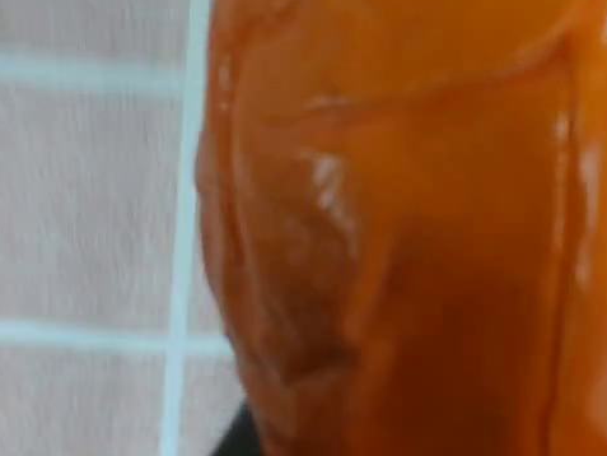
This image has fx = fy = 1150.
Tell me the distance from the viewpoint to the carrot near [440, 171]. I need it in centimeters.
approximately 7.1 cm

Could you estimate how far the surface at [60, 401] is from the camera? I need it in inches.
approximately 6.7 in

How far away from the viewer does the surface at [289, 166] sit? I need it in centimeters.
approximately 7.5 cm

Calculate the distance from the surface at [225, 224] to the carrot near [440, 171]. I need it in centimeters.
approximately 1.8 cm

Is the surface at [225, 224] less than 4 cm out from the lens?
no

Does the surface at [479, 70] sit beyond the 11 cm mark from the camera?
no

